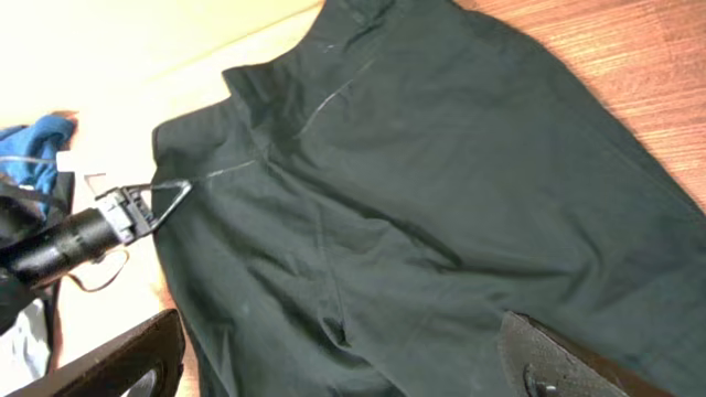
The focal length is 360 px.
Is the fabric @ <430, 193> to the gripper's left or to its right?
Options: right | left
right
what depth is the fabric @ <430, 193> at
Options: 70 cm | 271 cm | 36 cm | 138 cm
36 cm
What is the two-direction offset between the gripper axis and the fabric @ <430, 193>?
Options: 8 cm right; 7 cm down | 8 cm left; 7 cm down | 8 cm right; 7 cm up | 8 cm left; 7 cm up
8 cm right; 7 cm down
